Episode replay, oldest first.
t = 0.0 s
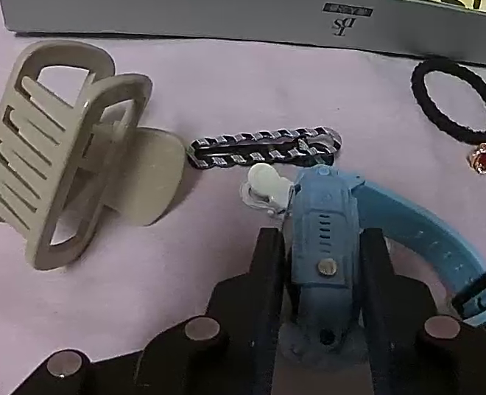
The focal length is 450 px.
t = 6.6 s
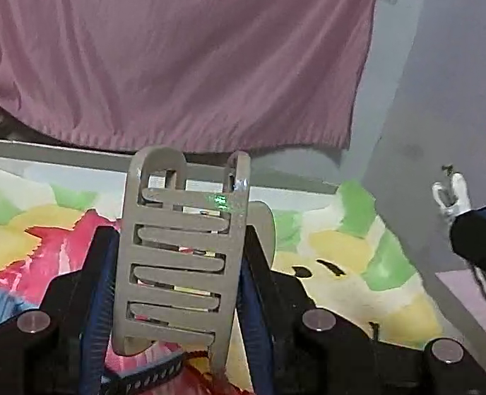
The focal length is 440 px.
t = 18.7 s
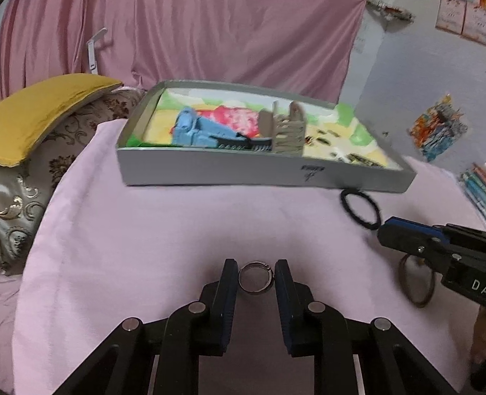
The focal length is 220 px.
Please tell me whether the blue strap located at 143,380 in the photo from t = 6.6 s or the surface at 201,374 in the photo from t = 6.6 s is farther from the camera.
the surface at 201,374 in the photo from t = 6.6 s
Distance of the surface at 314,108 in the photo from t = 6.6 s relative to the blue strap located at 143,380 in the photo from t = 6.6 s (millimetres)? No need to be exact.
about 1316 mm
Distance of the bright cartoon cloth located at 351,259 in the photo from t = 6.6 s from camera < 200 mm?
no
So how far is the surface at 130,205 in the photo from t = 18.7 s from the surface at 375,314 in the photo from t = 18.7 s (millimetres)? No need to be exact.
about 199 mm
